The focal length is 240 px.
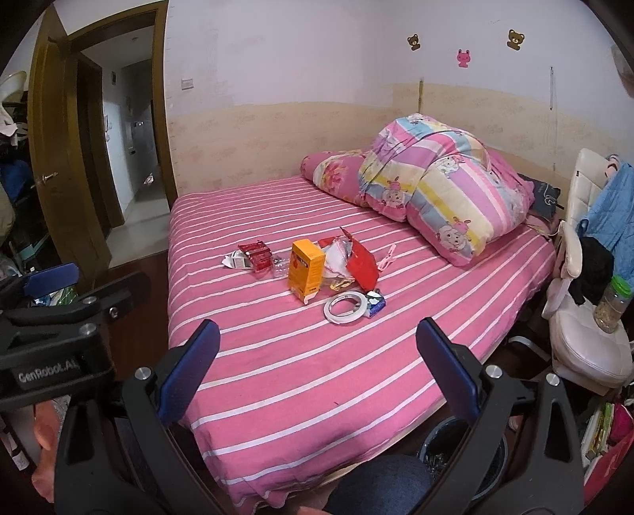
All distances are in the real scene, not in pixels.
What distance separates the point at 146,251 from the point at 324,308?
1.930 meters

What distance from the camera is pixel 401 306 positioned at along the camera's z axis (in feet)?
1.913

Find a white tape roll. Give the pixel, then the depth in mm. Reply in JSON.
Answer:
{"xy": [344, 308], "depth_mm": 589}

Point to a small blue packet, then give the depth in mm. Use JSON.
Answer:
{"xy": [375, 304], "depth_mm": 568}

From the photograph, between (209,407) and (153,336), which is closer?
(209,407)

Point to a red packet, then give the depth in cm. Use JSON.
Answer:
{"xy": [256, 254], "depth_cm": 68.9}

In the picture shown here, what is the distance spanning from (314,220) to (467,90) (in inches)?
68.25

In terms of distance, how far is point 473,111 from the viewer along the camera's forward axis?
4.577 feet

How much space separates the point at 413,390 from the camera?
0.423 meters

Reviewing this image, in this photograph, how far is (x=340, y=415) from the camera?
14.78 inches

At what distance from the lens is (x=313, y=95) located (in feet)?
5.627

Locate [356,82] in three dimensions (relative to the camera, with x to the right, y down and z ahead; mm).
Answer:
(349, -1569, 1812)

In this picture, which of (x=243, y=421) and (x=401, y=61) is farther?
(x=401, y=61)

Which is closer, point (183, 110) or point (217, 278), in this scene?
point (217, 278)

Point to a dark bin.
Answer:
(445, 442)

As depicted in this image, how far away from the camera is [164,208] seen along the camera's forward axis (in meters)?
2.562

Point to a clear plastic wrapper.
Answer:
(280,266)

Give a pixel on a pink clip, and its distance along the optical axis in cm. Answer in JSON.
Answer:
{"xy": [387, 256], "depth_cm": 73.0}

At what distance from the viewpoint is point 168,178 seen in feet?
4.883

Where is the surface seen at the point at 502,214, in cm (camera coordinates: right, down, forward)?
(64.1, -13.8, 66.1)

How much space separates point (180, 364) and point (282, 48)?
210.3 cm

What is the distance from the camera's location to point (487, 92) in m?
1.204

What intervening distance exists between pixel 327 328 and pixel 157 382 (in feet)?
1.591
